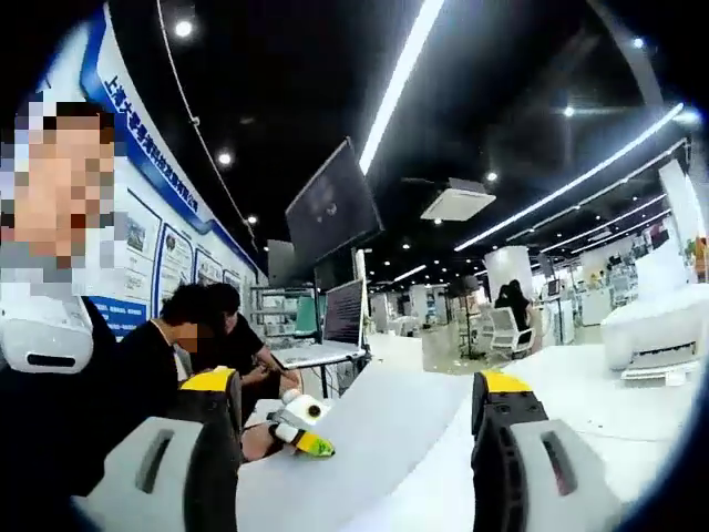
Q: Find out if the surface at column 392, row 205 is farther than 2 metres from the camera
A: yep
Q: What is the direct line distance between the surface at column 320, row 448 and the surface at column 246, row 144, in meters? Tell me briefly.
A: 2.83 metres
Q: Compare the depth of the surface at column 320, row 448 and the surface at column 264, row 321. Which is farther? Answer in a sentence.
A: The surface at column 264, row 321 is farther.
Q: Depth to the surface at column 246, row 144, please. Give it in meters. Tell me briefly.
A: About 2.18 metres.
